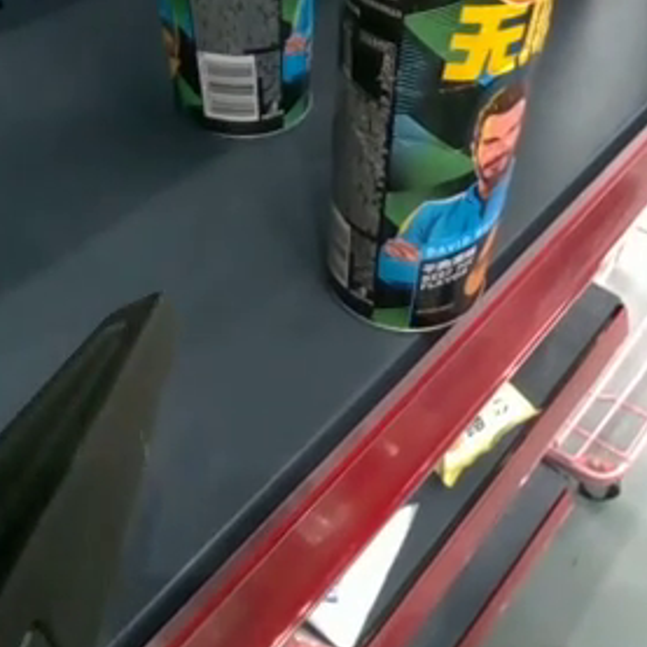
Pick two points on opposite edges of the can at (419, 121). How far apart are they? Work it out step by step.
Physical size ≈ 5.8 cm
Opposite edges: (337, 112), (520, 133)
Size in pixels = √((520 - 337)² + (133 - 112)²) = 184 px
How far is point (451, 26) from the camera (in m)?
0.20
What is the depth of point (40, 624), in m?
0.08
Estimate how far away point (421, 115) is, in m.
0.23
